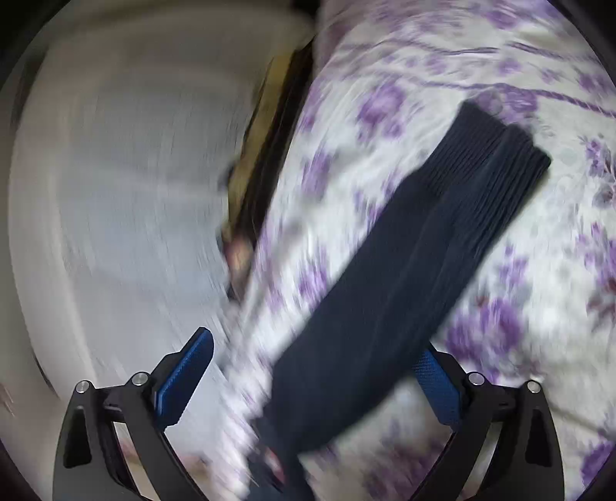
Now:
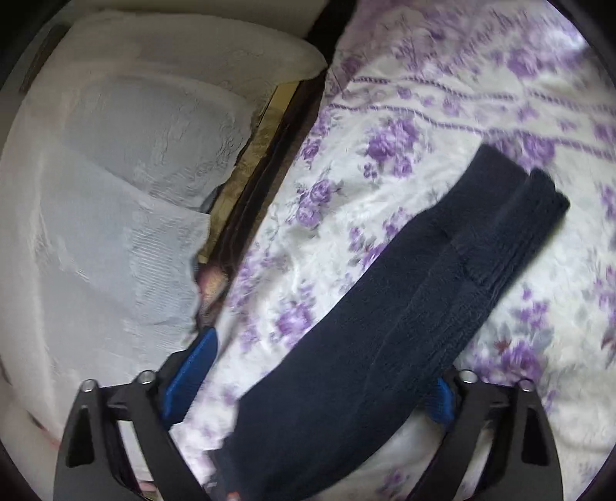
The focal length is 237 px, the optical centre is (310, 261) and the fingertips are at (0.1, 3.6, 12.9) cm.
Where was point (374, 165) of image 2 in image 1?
[367, 130]
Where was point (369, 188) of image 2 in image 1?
[365, 153]
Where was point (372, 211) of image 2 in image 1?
[370, 174]
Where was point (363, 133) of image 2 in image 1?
[353, 100]
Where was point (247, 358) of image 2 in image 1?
[276, 322]
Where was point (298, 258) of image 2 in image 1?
[310, 225]
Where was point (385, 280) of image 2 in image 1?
[385, 241]
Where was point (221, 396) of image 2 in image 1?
[257, 362]
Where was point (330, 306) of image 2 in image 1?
[343, 266]
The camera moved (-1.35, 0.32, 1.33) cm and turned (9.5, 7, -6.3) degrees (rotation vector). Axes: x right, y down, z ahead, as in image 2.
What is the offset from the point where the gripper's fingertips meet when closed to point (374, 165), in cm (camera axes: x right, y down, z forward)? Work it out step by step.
Same point in image 1: (367, 130)
Lens distortion: too large to triangulate
Depth by eye ≈ 14.3 cm
Right of the camera ≈ 4.3 cm
Down from the camera ≈ -6.4 cm
Offset = (right, down, depth) - fingertips = (4.3, -6.4, 14.3) - (0.1, 3.6, 12.9) = (4.2, -10.0, 1.4) cm
Would the fingertips close on that exact spot? no
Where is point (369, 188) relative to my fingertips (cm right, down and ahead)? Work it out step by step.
Same point in image 1: (365, 153)
Lens distortion: too large to triangulate
Depth by eye ≈ 14.6 cm
Right of the camera ≈ 3.9 cm
Down from the camera ≈ -4.8 cm
Offset = (right, down, depth) - fingertips = (3.9, -4.8, 14.6) - (0.1, 3.6, 12.9) = (3.8, -8.4, 1.7) cm
Would the fingertips close on that exact spot? no
